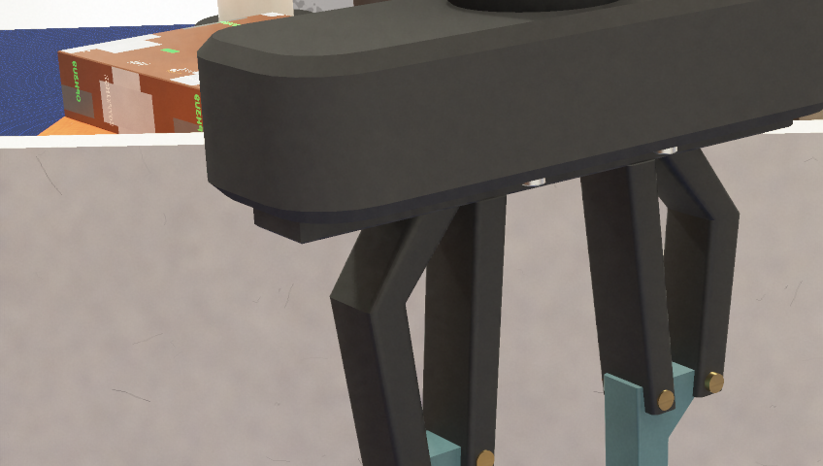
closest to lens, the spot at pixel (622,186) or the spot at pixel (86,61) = The spot at pixel (622,186)
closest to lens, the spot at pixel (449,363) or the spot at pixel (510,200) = The spot at pixel (449,363)
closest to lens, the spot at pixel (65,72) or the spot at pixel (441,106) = The spot at pixel (441,106)
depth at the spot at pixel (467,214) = 356 millimetres
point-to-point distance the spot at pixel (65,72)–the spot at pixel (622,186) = 1042 millimetres
